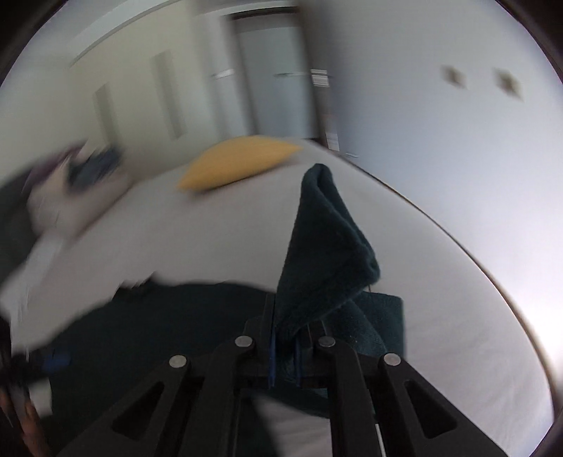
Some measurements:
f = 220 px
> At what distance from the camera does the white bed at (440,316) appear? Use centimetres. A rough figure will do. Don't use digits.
Nineteen centimetres.
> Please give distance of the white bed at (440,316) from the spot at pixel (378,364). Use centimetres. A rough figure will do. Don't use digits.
Nineteen centimetres.
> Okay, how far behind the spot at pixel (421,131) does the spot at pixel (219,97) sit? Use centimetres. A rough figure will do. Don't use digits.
Ninety-nine centimetres.
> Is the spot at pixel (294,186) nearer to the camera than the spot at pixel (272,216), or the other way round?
The spot at pixel (272,216).
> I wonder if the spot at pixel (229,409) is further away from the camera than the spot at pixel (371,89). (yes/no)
No.
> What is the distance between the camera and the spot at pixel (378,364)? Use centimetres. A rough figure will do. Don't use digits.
Six centimetres.
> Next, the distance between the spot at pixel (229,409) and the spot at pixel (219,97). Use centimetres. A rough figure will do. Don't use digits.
Two hundred seventy-seven centimetres.
